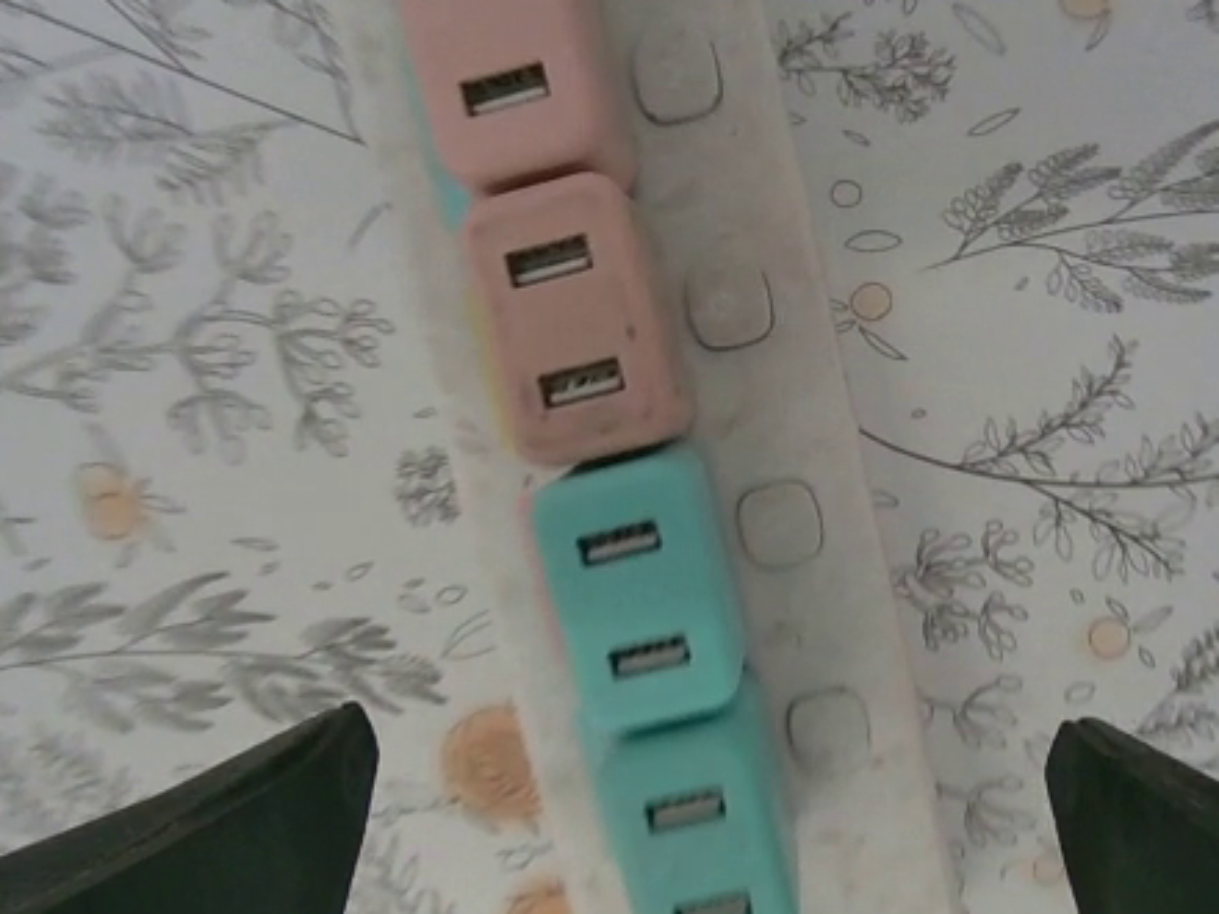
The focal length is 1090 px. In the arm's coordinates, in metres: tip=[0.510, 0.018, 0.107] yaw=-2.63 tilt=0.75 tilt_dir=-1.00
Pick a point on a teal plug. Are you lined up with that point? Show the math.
Teal plug: at (693, 807)
Where the gripper would land if lowered straight down: (715, 706)
Offset right in the image ~ -0.003 m
Offset up in the image ~ -0.016 m
Image right, in the arm's axes = (cos(yaw), sin(yaw)) = (cos(-2.63), sin(-2.63)) = (-0.872, -0.490)
Image up, in the arm's axes = (-sin(yaw), cos(yaw)) = (0.490, -0.872)
Move = offset right * image right + offset up * image up = -0.003 * (-0.872, -0.490) + (-0.016) * (0.490, -0.872) = (-0.005, 0.015) m
New position = tip + move = (0.510, 0.018) + (-0.005, 0.015) = (0.505, 0.033) m
Length of the move = sqrt((-0.005)**2 + 0.015**2) = 0.016 m
Lined up (within 0.02 m)? 0.016 < 0.02, so yes
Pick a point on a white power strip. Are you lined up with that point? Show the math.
White power strip: at (724, 200)
Where the gripper would land if lowered straight down: (715, 706)
Offset right in the image ~ -0.001 m
Offset up in the image ~ 0.086 m
Image right, in the arm's axes = (cos(yaw), sin(yaw)) = (cos(-2.63), sin(-2.63)) = (-0.872, -0.490)
Image up, in the arm's axes = (-sin(yaw), cos(yaw)) = (0.490, -0.872)
Move = offset right * image right + offset up * image up = -0.001 * (-0.872, -0.490) + 0.086 * (0.490, -0.872) = (0.043, -0.075) m
New position = tip + move = (0.510, 0.018) + (0.043, -0.075) = (0.553, -0.057) m
Length of the move = sqrt(0.043**2 + (-0.075)**2) = 0.086 m
Lined up (within 0.02 m)? 0.086 >= 0.02, so no
